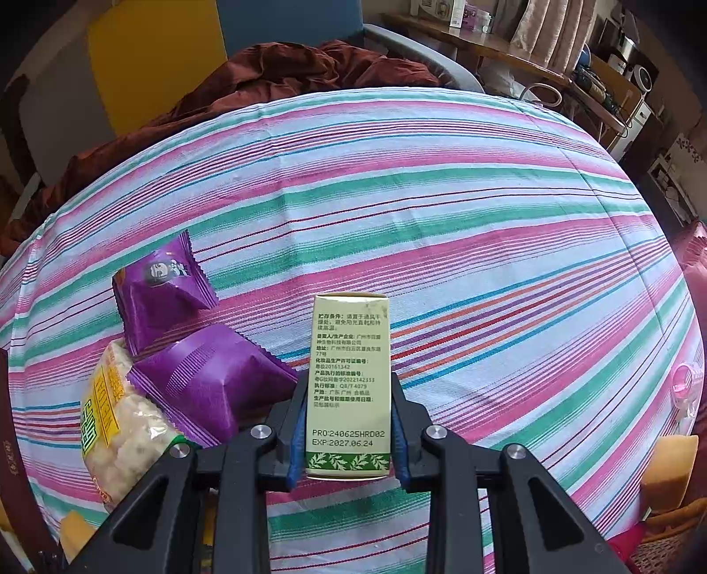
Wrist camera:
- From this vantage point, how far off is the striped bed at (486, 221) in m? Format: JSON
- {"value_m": 0.162}
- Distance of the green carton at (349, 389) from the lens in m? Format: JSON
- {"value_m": 0.094}
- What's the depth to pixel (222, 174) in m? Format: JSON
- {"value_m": 0.177}
